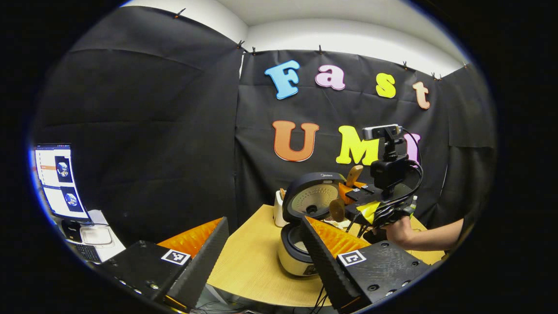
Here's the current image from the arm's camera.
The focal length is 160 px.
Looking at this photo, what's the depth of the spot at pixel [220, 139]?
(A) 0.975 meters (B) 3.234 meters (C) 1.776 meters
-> (A)
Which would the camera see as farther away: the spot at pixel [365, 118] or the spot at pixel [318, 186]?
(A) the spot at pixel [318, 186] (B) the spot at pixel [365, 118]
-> (B)
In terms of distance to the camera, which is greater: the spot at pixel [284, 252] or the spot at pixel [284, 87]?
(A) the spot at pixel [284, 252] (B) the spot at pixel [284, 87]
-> (B)
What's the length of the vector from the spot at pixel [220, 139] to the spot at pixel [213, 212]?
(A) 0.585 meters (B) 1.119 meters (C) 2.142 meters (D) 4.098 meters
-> (A)
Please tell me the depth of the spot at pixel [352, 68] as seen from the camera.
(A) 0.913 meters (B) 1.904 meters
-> (A)
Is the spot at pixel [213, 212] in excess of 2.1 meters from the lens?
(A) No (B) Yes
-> (A)
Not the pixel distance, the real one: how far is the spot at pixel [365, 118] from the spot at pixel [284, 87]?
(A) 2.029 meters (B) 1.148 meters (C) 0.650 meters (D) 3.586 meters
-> (C)
